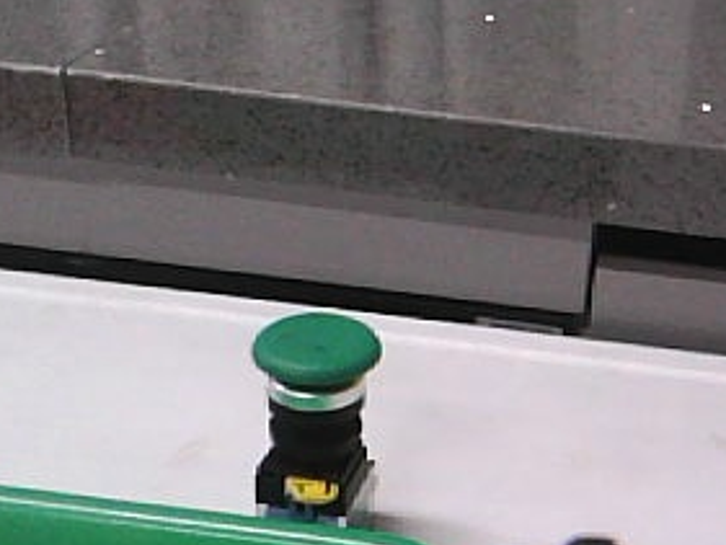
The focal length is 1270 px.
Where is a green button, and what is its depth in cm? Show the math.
Location: (311, 349)
Opposite edges: (254, 351), (381, 351)
Span in pixels = 381 − 254 = 127 px
Physical span ≈ 3.7 cm
Depth = focal length × physical span ÷ span in pixels = 1270 × 3.7 ÷ 127 = 37.0 cm
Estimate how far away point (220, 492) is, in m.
0.44
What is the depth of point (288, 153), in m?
0.53
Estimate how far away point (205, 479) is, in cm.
44.4
